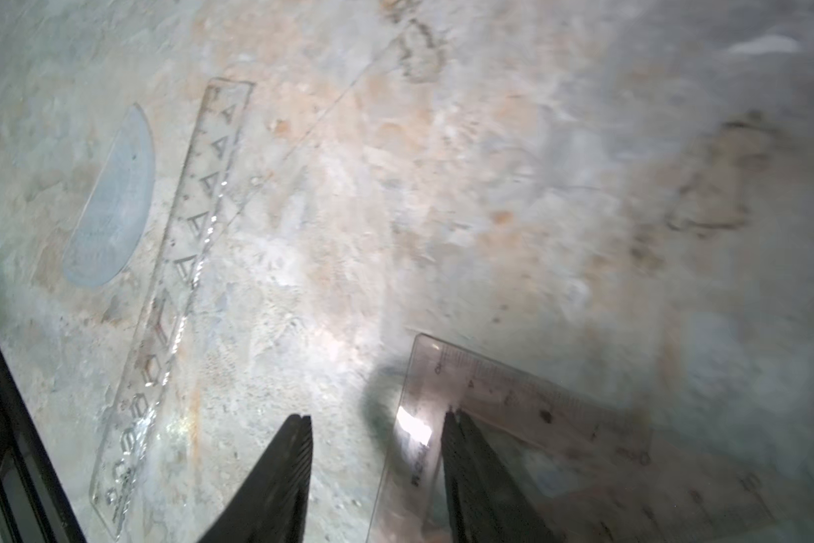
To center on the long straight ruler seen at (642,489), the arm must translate right.
